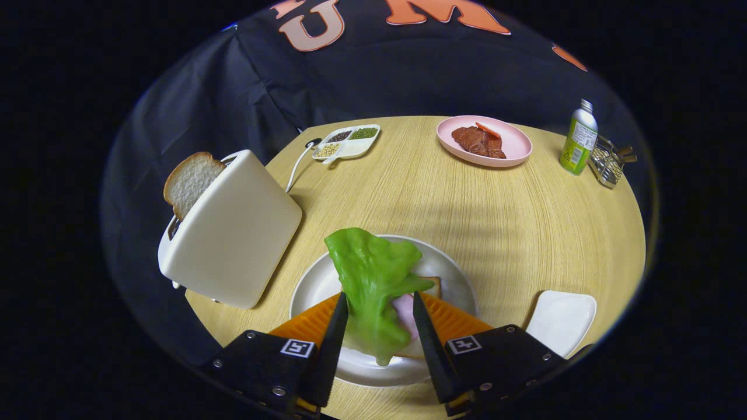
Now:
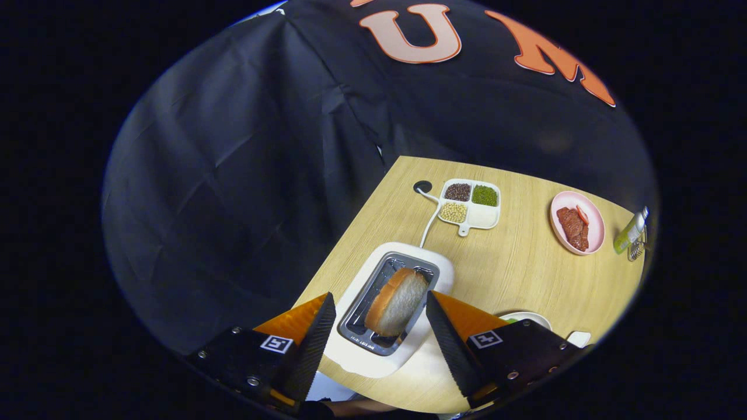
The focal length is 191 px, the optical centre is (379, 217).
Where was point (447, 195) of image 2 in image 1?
[328, 141]
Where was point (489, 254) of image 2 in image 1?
[356, 178]
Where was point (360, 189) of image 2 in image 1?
hidden
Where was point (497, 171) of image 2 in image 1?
[389, 118]
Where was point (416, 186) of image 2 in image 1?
[308, 144]
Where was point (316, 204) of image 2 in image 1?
hidden
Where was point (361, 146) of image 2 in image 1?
[282, 128]
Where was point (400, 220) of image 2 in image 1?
[285, 170]
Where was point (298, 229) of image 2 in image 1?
hidden
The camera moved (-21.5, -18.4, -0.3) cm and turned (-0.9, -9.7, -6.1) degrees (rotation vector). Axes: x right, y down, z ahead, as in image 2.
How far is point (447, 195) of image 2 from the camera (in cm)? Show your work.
Match in image 1: (328, 141)
Lens distortion: too large to triangulate
Depth by eye: about 48.9 cm
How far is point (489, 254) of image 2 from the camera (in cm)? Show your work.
Match in image 1: (356, 178)
Lens distortion: too large to triangulate
Depth by eye: about 36.2 cm
